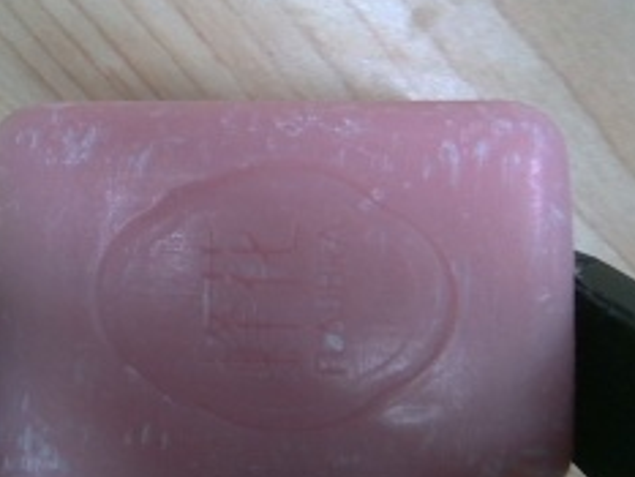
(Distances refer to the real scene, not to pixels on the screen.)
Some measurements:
1. Between the spot at pixel <276, 391> and the spot at pixel <630, 28>, what's the distance?
8.8cm
2. what's the real distance the spot at pixel <295, 55> to the spot at pixel <380, 464>
6.7cm
3. How far does the spot at pixel <295, 55> lie from the point of view of this shot?
10.4cm
4. How far back from the lens is the spot at pixel <380, 464>?
7.3cm
5. need distance the spot at pixel <524, 271> to the spot at pixel <472, 322>
0.9cm
6. 5cm: is the spot at pixel <80, 263> farther than that from the camera? Answer yes or no.
Yes
7. Determine whether the spot at pixel <472, 322> is located at a distance greater than 20cm from the camera. Answer yes or no.
No
